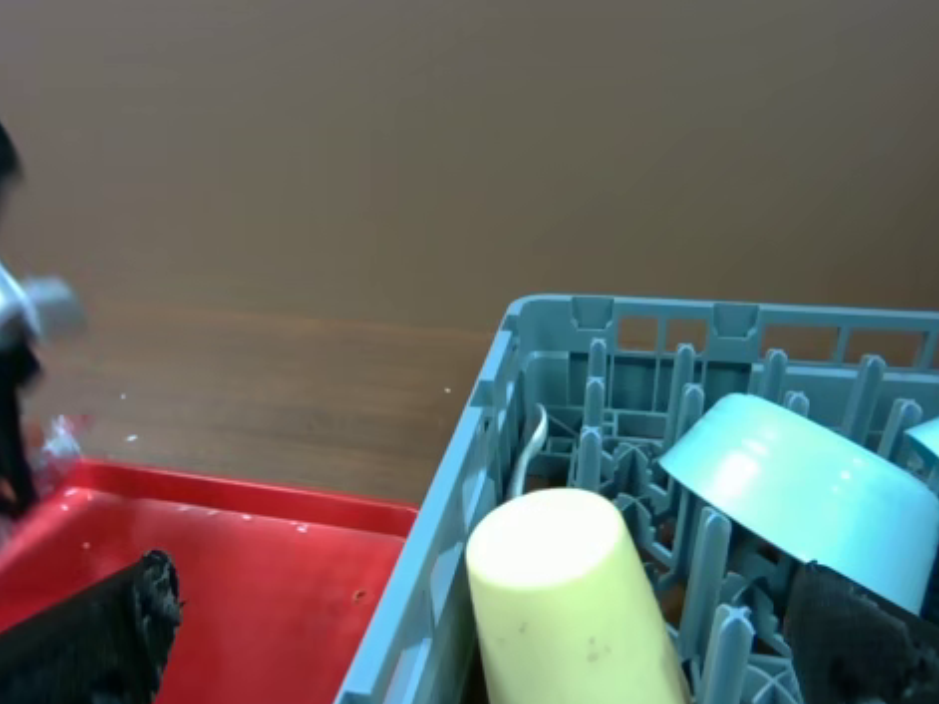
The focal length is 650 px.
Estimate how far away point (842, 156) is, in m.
0.52
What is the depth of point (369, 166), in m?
0.62
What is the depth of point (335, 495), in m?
0.39
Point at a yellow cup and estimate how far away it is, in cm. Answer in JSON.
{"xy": [573, 635], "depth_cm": 20.5}
